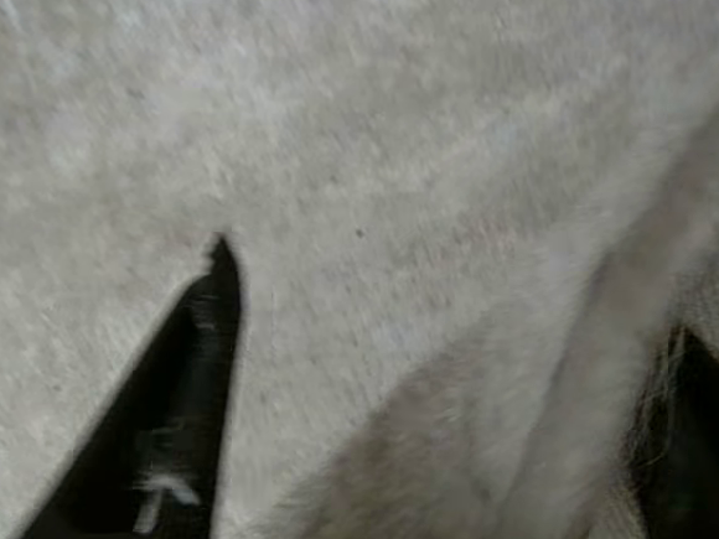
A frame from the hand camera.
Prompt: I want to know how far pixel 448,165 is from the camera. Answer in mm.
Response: Around 292 mm

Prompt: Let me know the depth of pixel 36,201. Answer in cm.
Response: Around 33.7 cm

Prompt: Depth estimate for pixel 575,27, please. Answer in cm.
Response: Around 26.6 cm

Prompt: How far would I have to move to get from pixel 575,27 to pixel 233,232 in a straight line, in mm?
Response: Around 146 mm

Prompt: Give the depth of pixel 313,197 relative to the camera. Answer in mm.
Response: Around 308 mm

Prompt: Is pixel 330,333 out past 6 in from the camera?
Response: Yes

